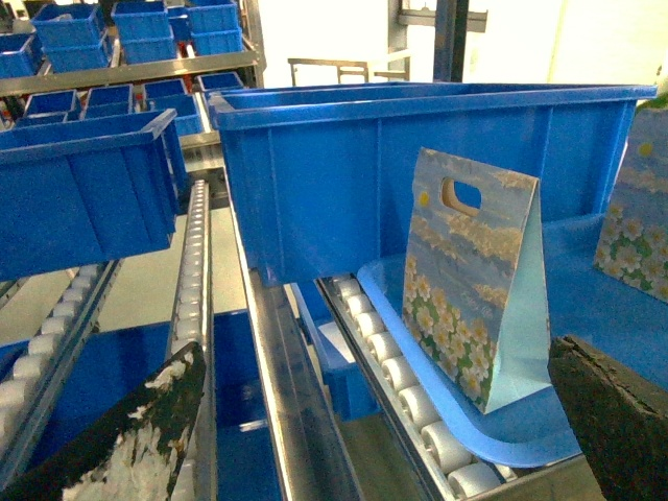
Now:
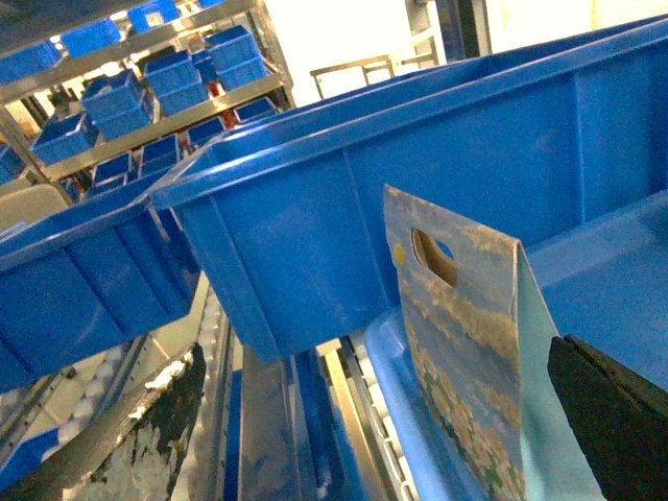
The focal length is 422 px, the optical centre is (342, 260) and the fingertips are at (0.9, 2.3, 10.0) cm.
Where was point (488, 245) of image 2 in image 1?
[514, 183]
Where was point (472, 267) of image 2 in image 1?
[495, 199]
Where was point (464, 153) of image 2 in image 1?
[461, 146]
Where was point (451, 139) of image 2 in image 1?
[455, 132]
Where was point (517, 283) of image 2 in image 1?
[530, 207]
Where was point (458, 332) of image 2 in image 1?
[467, 251]
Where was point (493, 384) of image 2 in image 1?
[489, 283]
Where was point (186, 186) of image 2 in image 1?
[252, 115]
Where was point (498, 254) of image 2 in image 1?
[521, 188]
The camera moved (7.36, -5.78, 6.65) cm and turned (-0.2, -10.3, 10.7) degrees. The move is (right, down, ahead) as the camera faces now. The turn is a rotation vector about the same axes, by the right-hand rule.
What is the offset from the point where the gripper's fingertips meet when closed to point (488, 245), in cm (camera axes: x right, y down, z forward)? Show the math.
In image 1: (514, 183)
Lens distortion: small
With the camera's turn undone = (514, 183) rotated by (0.2, 10.3, -10.7) degrees = (590, 133)
Shift in y = 133 - 245 = -112 px
Pixels from centre = 133 - 260 = -127 px
Depth = (focal length * move down - pixels from centre * move ahead) / shift = (422 * (-5.78) - (-127) * 6.65) / (-112) = (-2439.16 - (-844.55)) / (-112) = -1594.61 / (-112) = 14.2 cm
Right of the camera = (x - centre x) * depth / focal length = (488 - 342) * 14.2 / 422 = 4.9 cm
Down from the camera = (y - centre y) * depth / focal length = (245 - 260) * 14.2 / 422 = -0.5 cm
Offset = (right, down, depth) - fingertips = (4.9, -0.5, 14.2) - (0.9, 2.3, 10.0) = (4.0, -2.8, 4.2) cm
Between the fingers? no
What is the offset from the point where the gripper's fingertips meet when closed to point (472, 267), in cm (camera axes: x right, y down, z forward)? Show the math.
In image 1: (495, 199)
Lens distortion: small
With the camera's turn undone = (495, 199) rotated by (0.2, 10.3, -10.7) degrees = (572, 155)
Shift in y = 155 - 267 = -112 px
Pixels from centre = 155 - 260 = -105 px
Depth = (focal length * move down - pixels from centre * move ahead) / shift = (422 * (-5.78) - (-105) * 6.65) / (-112) = (-2439.16 - (-698.25)) / (-112) = -1740.91 / (-112) = 15.5 cm
Right of the camera = (x - centre x) * depth / focal length = (472 - 342) * 15.5 / 422 = 4.8 cm
Down from the camera = (y - centre y) * depth / focal length = (267 - 260) * 15.5 / 422 = 0.3 cm
Offset = (right, down, depth) - fingertips = (4.8, 0.3, 15.5) - (0.9, 2.3, 10.0) = (3.9, -2.0, 5.5) cm
Between the fingers? no
